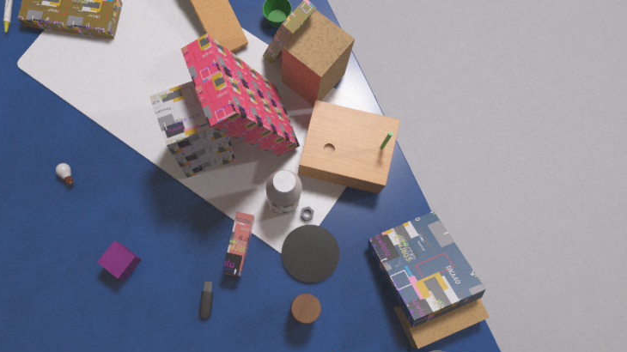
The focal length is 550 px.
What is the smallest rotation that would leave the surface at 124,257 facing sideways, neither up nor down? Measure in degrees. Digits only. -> 90
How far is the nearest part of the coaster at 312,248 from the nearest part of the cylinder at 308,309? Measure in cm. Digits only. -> 1.9
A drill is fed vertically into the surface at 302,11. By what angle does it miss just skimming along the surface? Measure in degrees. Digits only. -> 75
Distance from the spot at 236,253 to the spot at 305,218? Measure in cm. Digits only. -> 11.9
